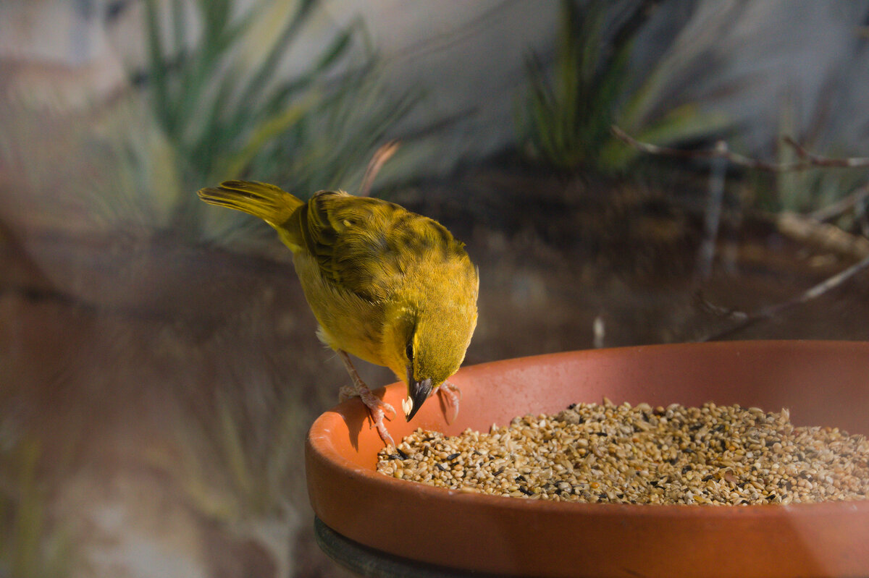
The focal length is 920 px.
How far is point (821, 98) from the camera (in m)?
0.400
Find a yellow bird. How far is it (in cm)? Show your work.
Location: (374, 285)
Endpoints: (227, 181), (457, 368)
Size in the image = √((457 − 227)² + (368 − 181)²) = 296 px
Physical size ≈ 10.5 cm
Depth = focal length × physical size ÷ size in the image = 920 × 10.5 ÷ 296 = 32.6 cm
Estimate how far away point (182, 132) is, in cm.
40.2
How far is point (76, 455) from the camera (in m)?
0.409
